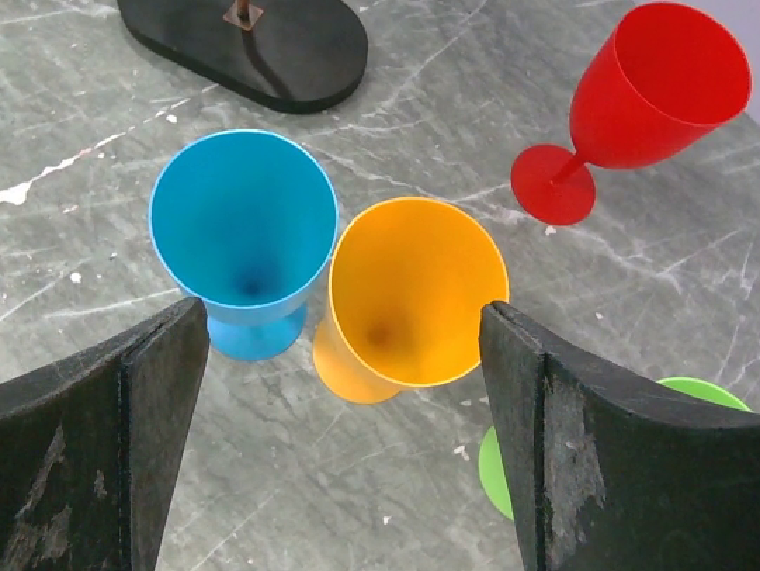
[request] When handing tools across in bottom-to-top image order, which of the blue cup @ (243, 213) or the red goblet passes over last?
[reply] the red goblet
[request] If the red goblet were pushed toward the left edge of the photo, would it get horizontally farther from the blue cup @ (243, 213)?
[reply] no
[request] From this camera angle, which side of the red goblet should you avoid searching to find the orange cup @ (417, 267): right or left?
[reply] right
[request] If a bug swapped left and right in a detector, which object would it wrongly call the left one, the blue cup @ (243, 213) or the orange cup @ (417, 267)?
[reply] the orange cup
